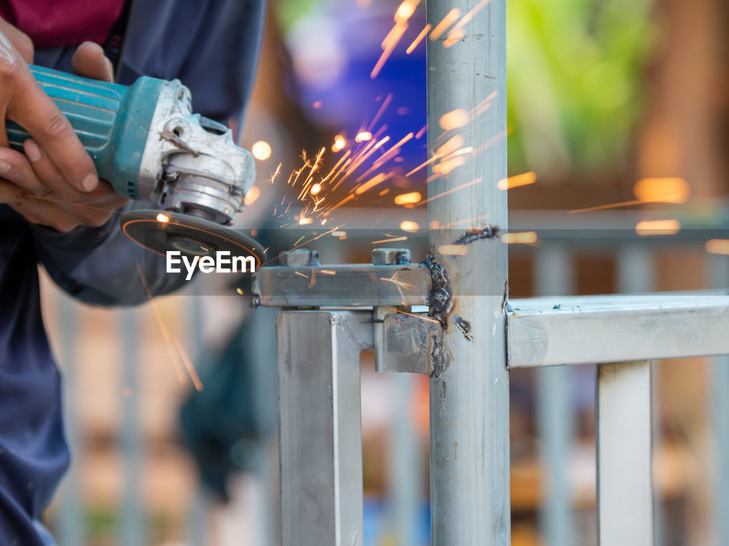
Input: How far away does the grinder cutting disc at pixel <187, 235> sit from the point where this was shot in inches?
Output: 25.3
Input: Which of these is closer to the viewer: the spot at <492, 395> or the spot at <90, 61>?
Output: spot at <492, 395>
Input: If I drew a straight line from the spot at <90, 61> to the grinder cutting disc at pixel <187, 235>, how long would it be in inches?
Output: 7.1
